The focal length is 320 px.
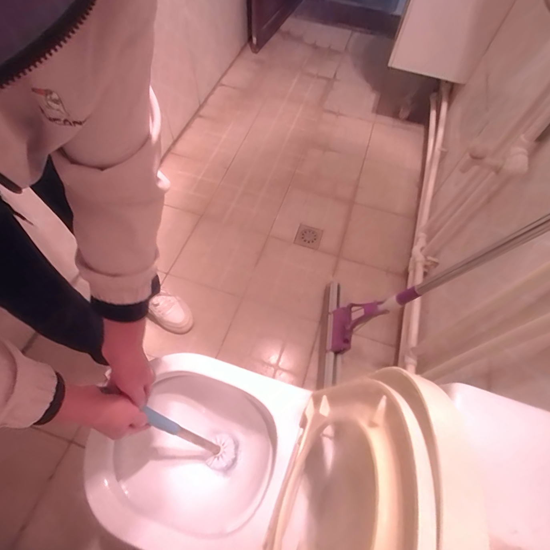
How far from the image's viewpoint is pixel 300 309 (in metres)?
1.189

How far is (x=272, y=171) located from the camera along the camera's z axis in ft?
5.000

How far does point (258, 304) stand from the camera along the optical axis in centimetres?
120.3

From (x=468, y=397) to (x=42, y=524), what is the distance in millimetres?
1147

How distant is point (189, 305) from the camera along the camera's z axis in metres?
1.202

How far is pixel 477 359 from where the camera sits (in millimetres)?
693

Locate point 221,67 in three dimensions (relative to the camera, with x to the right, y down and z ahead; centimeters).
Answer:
(-30.0, -115.9, 178.2)

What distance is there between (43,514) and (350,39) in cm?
261.3

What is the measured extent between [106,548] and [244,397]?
23.00 inches

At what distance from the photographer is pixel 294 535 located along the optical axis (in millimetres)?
559

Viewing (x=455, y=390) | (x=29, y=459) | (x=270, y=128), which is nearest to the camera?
(x=455, y=390)

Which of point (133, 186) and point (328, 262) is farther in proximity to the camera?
point (328, 262)

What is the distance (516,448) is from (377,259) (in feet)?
3.312

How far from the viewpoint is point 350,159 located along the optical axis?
1.472 metres

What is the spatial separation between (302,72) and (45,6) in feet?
6.522

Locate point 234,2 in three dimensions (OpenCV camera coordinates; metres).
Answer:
(-0.217, -1.453, 1.705)

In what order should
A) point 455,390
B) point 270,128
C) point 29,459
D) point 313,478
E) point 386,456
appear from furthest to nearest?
point 270,128, point 29,459, point 313,478, point 455,390, point 386,456

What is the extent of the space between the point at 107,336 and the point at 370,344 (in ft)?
2.857

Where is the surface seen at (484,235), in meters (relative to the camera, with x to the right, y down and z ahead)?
(0.653, -0.121, 0.994)

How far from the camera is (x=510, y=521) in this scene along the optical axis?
298mm

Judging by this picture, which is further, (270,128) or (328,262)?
(270,128)

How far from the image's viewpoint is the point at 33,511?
0.900 metres

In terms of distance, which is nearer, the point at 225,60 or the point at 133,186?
the point at 133,186
